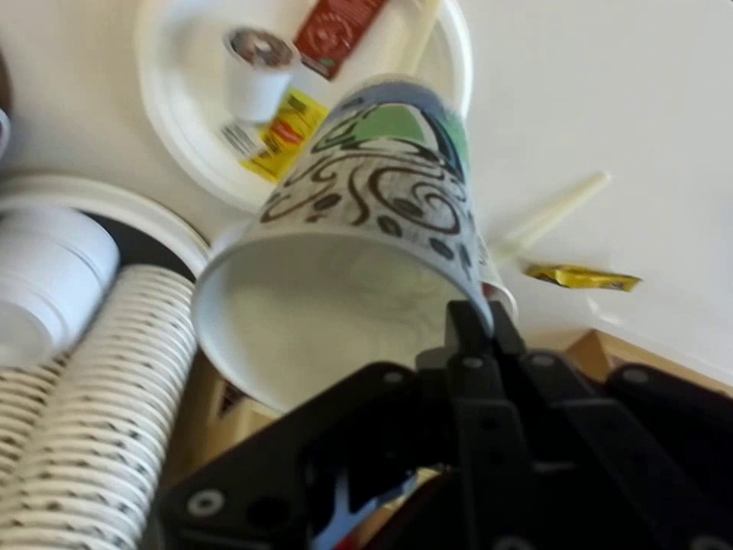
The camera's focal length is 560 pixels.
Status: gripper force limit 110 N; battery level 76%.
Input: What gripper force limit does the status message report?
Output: 110 N
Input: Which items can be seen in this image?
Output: Paper cups, a plate, packets, a small pod, a pale stick and a gripper
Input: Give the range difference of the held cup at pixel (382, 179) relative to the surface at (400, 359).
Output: About -0.038 metres
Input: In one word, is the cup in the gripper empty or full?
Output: Empty
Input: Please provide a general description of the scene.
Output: A black gripper holds a patterned paper cup above a white surface, with the mouth of the cup facing the camera. Behind it is a white plate holding a small pod and colourful packets, and stacks of cups stand to the left. A yellow packet and a pale stick lie on the surface to the right.
